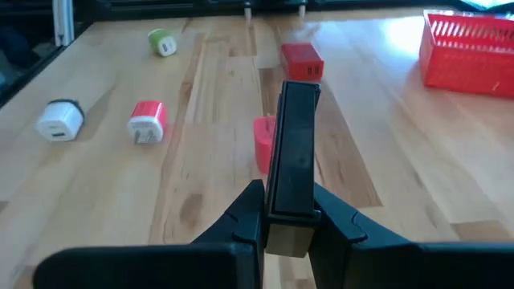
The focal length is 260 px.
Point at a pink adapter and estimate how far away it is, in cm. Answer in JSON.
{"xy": [263, 144], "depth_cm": 20.9}
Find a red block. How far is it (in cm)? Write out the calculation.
Pixel: (303, 61)
Edges: (286, 62), (324, 62)
Size in the image = 324 - 286 = 38 px
Actual size ≈ 4.8 cm
Depth = focal length · actual size / size in the image = 260 · 4.8 / 38 = 32.8 cm
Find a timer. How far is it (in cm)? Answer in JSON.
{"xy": [293, 160], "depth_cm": 8.5}
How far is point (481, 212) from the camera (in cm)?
20.1
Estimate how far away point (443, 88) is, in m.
0.32
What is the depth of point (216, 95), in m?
0.32
